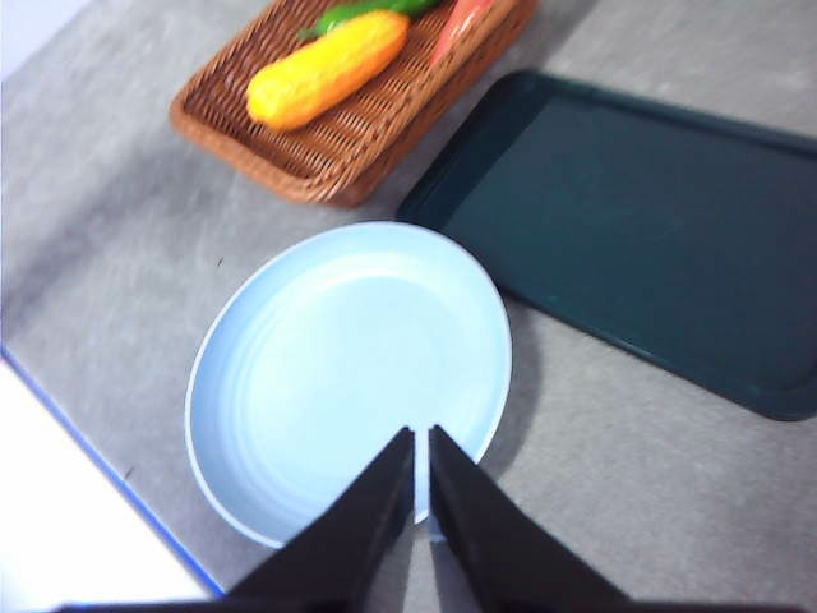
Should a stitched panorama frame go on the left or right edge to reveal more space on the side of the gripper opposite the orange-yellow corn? right
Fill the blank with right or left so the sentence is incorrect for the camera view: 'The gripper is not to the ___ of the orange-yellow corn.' right
